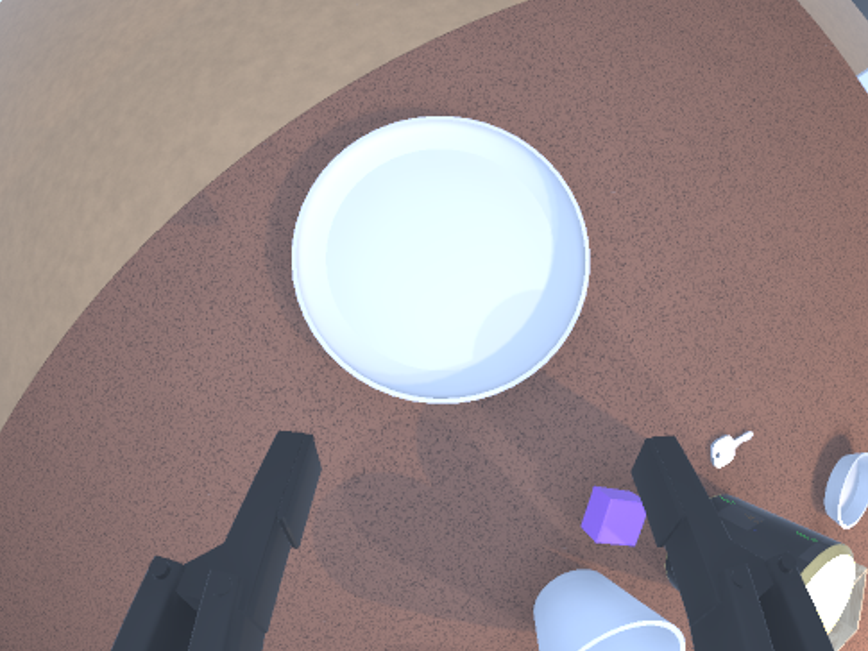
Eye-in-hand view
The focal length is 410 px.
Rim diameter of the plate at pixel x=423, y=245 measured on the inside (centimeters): 15
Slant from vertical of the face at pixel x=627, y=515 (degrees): 90
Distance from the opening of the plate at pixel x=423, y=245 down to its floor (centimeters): 1
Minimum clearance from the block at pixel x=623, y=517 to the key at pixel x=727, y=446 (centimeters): 6
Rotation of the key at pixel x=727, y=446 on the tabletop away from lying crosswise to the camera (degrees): 17
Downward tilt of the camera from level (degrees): 86
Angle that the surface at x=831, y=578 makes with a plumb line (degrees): 90
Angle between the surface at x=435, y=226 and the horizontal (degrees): 0
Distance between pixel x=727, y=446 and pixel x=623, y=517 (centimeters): 10
